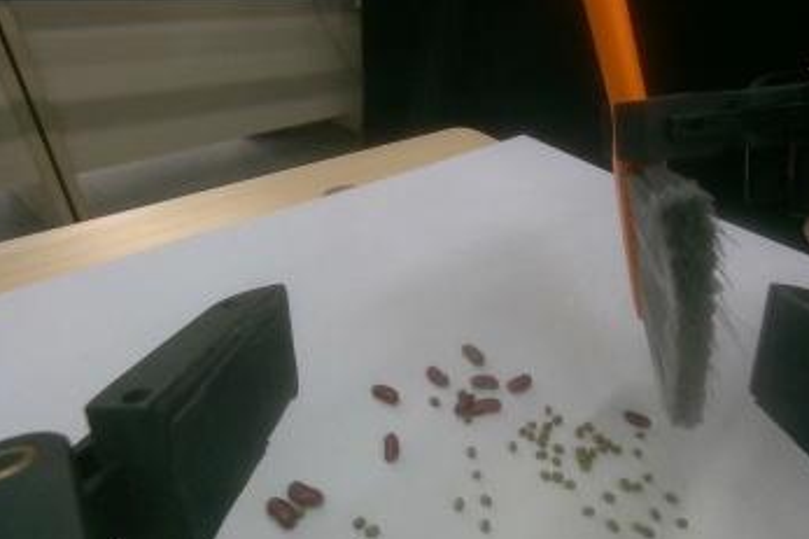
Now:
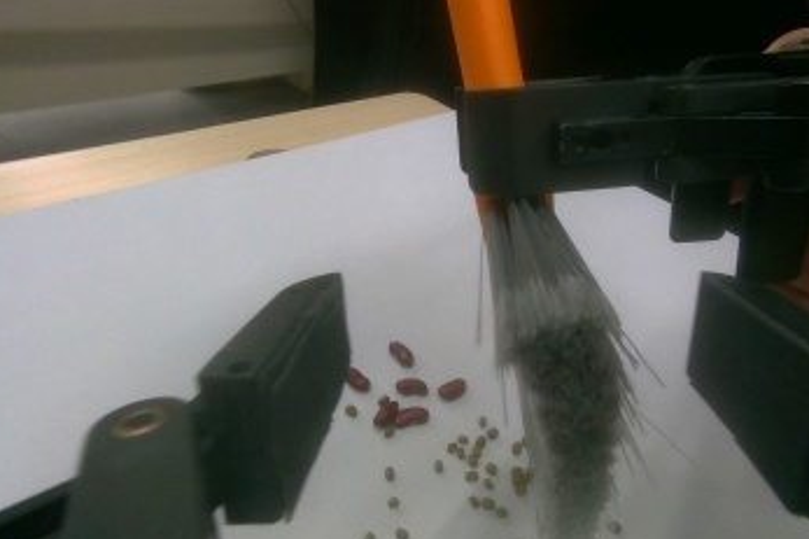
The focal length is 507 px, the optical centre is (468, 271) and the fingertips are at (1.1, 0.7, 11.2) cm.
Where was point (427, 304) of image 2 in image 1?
[492, 313]
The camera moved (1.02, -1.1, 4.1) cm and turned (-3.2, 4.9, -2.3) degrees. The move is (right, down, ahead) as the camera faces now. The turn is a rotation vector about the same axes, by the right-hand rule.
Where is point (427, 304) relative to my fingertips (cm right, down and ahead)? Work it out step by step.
Same point in image 1: (492, 313)
Lens distortion: small
With the camera's turn undone = (492, 313) rotated by (3.2, -4.9, 2.3) degrees = (447, 285)
Shift in x = 447 - 427 = 20 px
Pixels from centre = 447 - 468 = -21 px
Depth = (focal length * move right - pixels from centre * move ahead) / shift = (507 * 1.02 - (-21) * 4.1) / 20 = (517.14 - (-86.1)) / 20 = 603.24 / 20 = 30.2 cm
Right of the camera = (x - centre x) * depth / focal length = (427 - 468) * 30.2 / 507 = -2.4 cm
Down from the camera = (y - centre y) * depth / focal length = (304 - 271) * 30.2 / 507 = 2.0 cm
From the fingertips = (right, down, depth) - fingertips = (-2.4, 2.0, 30.2) - (1.1, 0.7, 11.2) = (-3.5, 1.3, 19.0) cm
Between the fingers? no
